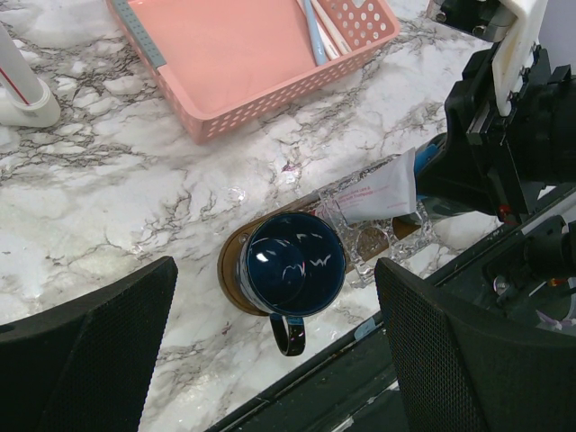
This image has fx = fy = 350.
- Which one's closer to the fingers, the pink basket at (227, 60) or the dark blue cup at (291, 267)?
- the dark blue cup
